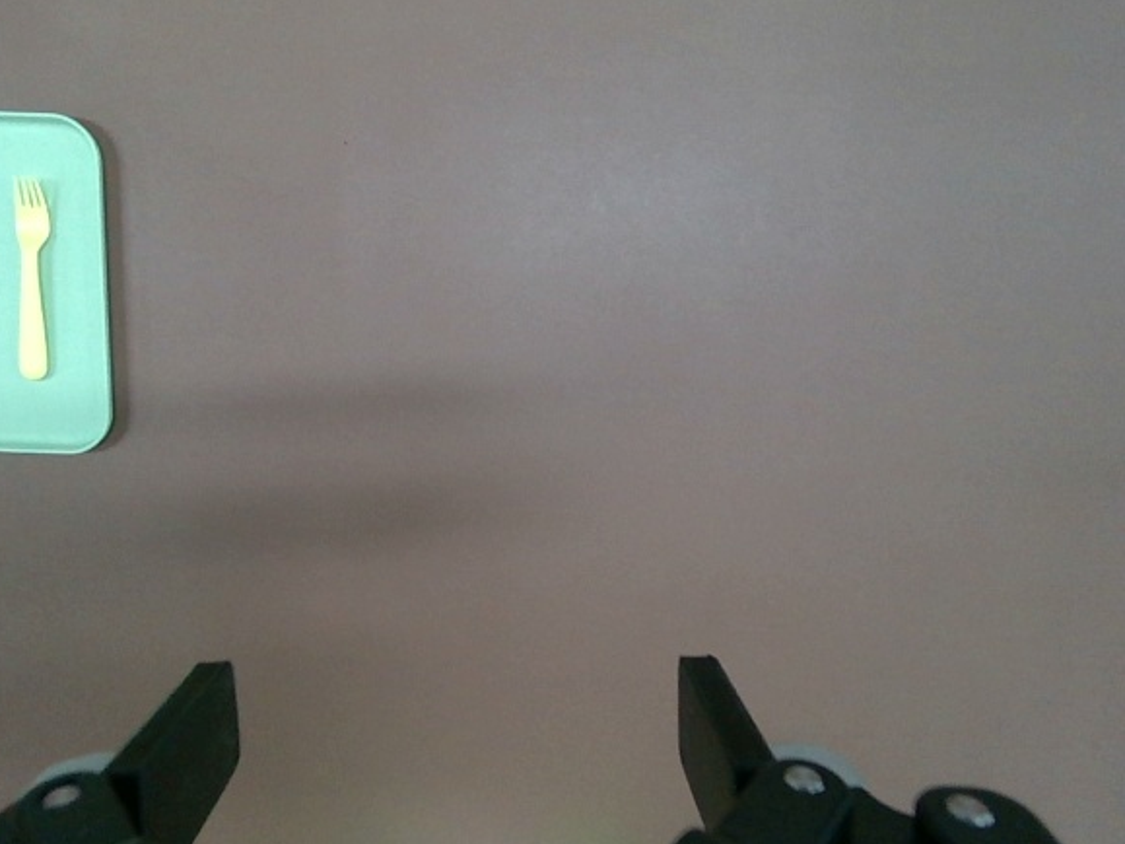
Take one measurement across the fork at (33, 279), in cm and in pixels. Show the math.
Physical size ~ 16.0 cm
Endpoints: (31, 177), (36, 379)
Size in pixels = sqrt((36 - 31)**2 + (379 - 177)**2) = 202 px
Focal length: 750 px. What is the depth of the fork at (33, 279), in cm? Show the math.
Distance from the camera = focal length * physical size / size in pixels = 750 * 16.0 / 202 = 59.4 cm
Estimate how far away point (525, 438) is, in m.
0.62
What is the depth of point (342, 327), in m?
0.60
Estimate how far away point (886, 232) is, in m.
0.59
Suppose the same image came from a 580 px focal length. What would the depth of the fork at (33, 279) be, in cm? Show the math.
Distance from the camera = focal length * physical size / size in pixels = 580 * 16.0 / 202 = 45.9 cm
